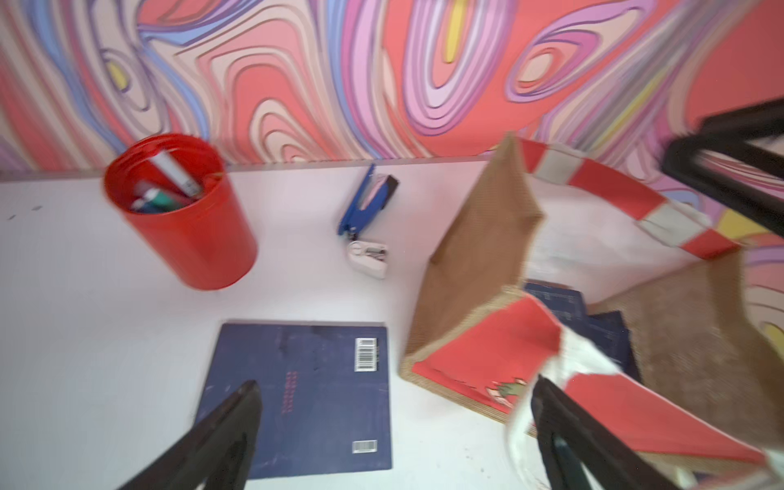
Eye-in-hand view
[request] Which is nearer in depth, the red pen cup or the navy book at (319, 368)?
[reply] red pen cup
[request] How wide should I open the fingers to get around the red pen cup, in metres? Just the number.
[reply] 0.099
